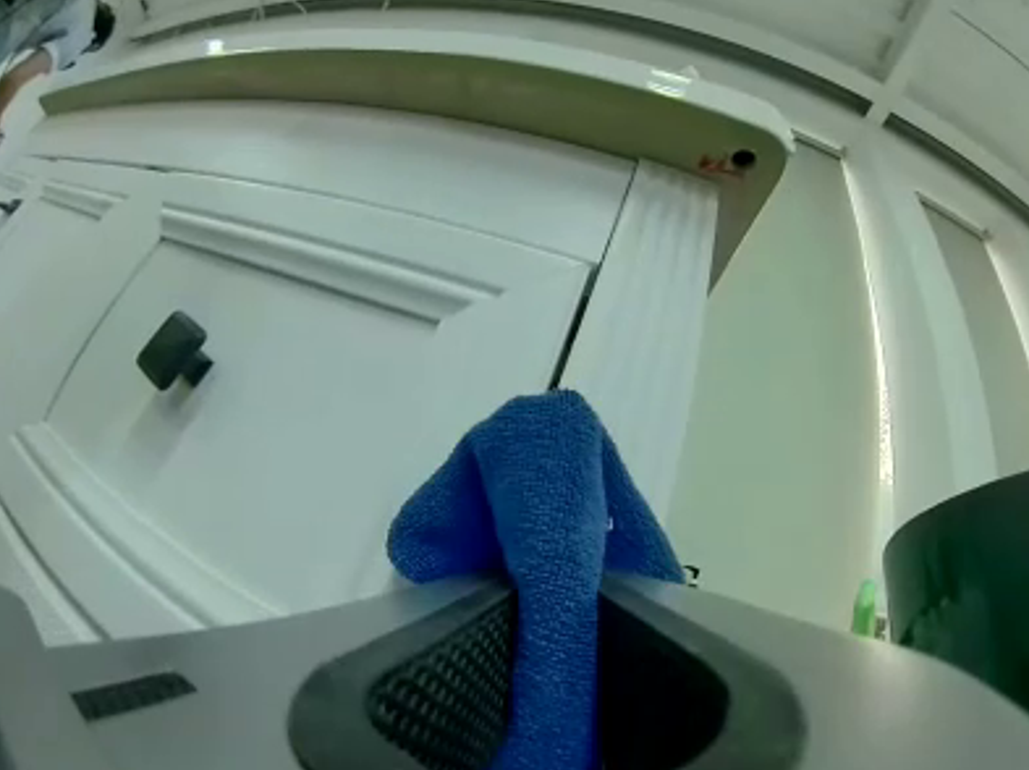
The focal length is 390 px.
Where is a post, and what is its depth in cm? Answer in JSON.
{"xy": [653, 318], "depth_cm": 16.2}
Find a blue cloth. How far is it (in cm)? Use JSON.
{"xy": [527, 606], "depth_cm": 8.5}
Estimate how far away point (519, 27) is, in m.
1.578
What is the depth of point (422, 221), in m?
0.175
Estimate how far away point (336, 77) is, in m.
0.216
